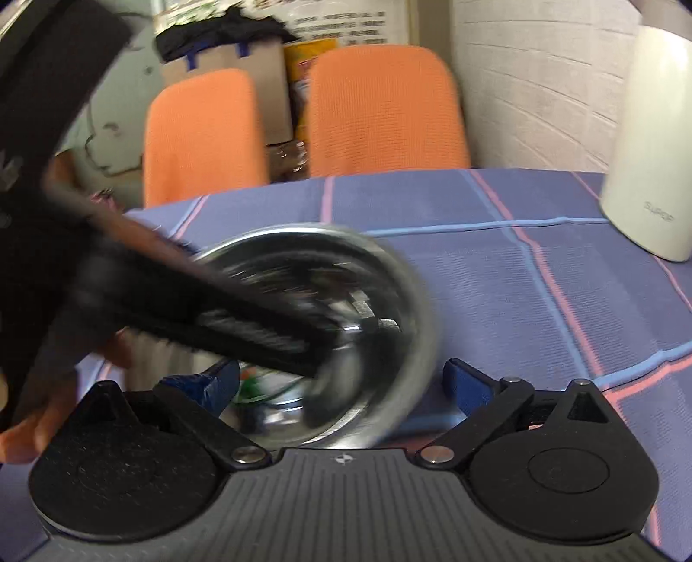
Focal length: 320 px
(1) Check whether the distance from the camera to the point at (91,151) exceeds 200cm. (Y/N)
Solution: N
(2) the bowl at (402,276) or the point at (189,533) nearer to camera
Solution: point at (189,533)
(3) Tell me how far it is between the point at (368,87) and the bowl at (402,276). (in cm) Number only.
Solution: 69.9
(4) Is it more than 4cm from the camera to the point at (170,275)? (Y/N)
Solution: Y
